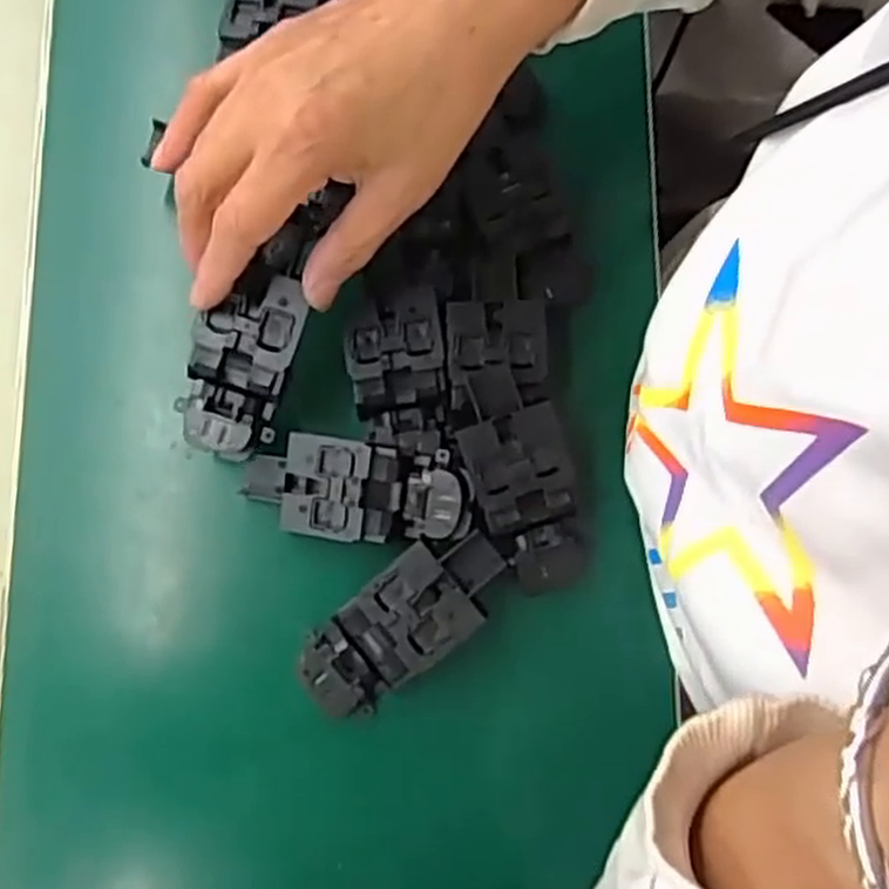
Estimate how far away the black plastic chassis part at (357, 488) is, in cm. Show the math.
Edge pixels: (245, 477), (468, 511)
Physical size ≈ 9.9 cm
Size in the image = sqrt((468 - 245)^2 + (511 - 477)^2) = 226 px
Focal length ≈ 880 px
Depth = focal length * physical size / size in the image = 880 * 9.9 / 226 = 38.5 cm
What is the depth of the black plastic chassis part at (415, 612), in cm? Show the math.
Edge pixels: (314, 698), (492, 544)
Physical size ≈ 10.2 cm
Size in the image = sqrt((492 - 314)^2 + (698 - 544)^2) = 235 px
Depth = focal length * physical size / size in the image = 880 * 10.2 / 235 = 38.2 cm
